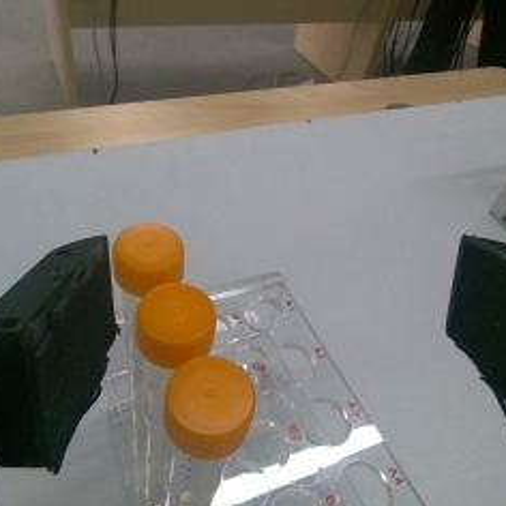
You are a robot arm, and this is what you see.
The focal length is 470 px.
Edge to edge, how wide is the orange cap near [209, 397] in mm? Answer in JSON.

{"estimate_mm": 19}

